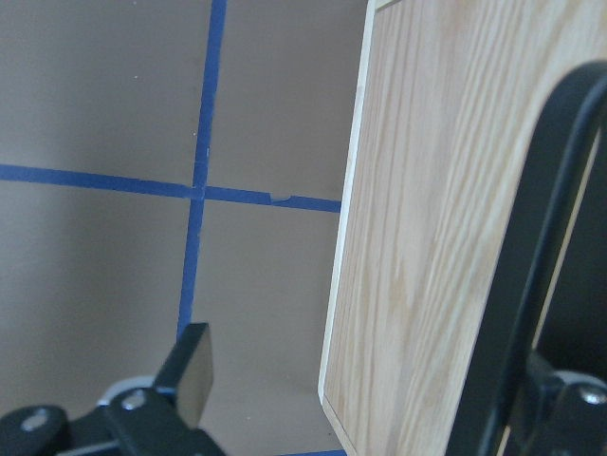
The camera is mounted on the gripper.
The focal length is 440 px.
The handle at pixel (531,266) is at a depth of 10.4 centimetres.
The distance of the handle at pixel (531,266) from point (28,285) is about 32.2 centimetres.
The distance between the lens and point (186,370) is 11.5 centimetres.
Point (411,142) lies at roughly 25.8 centimetres from the camera.
